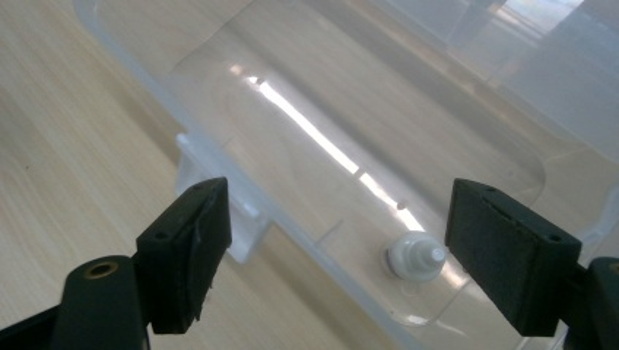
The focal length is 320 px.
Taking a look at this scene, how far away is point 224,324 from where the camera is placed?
23.5 centimetres

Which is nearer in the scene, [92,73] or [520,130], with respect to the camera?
[520,130]

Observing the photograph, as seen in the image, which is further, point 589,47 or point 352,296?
point 589,47

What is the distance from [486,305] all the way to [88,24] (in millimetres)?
432

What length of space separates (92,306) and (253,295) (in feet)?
0.65

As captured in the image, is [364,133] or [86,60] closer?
[364,133]

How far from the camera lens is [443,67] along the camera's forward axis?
27.9cm

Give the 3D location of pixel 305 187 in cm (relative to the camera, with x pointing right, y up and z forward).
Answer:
(-0.2, -1.0, 25.8)

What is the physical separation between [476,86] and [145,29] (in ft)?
1.02

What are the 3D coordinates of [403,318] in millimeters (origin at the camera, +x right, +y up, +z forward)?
(69, -105, 230)

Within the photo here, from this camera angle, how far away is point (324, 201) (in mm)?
254

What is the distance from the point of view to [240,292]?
0.787 feet

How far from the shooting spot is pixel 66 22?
0.31 m

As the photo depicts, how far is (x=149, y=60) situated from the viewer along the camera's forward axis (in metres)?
0.30

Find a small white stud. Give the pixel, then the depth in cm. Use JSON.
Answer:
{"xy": [416, 257], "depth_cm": 23.9}

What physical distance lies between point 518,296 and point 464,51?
26.8 cm

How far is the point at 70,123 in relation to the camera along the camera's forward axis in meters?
0.28

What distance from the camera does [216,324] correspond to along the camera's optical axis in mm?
235

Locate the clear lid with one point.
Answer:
(351, 110)
